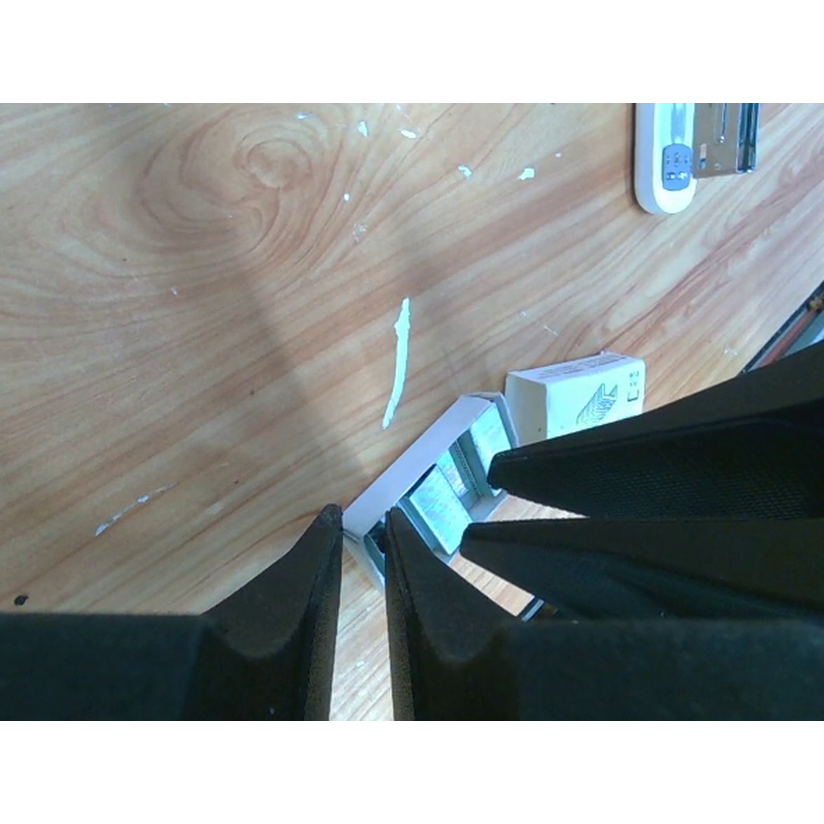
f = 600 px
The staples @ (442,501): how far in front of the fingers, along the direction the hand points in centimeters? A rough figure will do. 1 centimetre
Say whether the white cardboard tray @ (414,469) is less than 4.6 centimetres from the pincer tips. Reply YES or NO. YES
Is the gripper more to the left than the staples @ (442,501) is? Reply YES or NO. YES
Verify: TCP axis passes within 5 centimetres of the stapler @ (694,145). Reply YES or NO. NO
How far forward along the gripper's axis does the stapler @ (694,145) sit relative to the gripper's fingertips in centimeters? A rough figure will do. 12 centimetres
